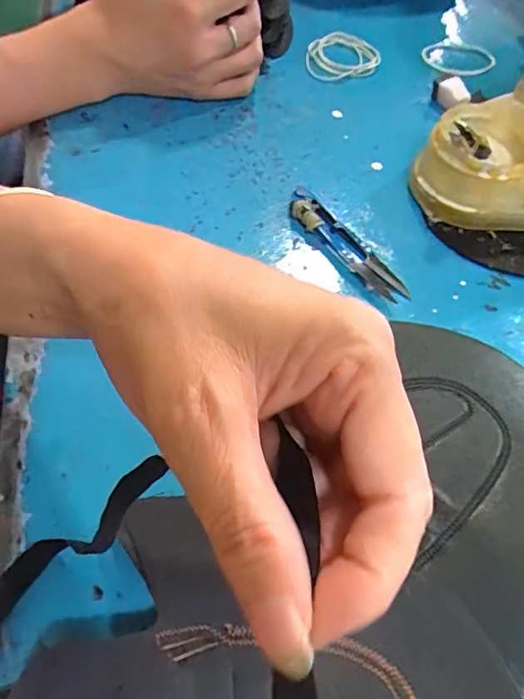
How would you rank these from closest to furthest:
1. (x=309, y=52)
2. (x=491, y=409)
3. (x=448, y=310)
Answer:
(x=491, y=409)
(x=448, y=310)
(x=309, y=52)

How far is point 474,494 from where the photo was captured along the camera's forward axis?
238 millimetres

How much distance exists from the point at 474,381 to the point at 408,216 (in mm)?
134

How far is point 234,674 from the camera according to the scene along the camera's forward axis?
7.41 inches

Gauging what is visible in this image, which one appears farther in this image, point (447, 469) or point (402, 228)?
point (402, 228)

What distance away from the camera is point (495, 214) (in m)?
0.337

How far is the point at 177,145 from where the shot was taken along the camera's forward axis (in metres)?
0.384

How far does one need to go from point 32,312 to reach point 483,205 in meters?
0.287

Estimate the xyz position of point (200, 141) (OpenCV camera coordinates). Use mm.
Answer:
(-48, -161, 389)

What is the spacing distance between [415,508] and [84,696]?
14.6 cm

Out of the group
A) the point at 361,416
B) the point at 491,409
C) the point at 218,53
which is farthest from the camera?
the point at 218,53

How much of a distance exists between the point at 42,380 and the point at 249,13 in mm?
312

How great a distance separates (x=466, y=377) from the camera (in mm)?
282

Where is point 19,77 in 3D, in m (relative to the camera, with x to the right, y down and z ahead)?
(-0.167, -0.187, 0.346)

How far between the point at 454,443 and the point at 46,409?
21.1cm

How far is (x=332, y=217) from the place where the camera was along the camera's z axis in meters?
0.342

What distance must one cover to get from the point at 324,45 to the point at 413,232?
24.5 centimetres

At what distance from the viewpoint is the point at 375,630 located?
20.3cm

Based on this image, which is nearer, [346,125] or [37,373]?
[37,373]

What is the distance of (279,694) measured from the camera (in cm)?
18.6

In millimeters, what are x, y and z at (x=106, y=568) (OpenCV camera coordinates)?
(-70, 98, 224)

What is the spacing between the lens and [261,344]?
124 millimetres

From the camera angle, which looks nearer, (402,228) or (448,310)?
(448,310)
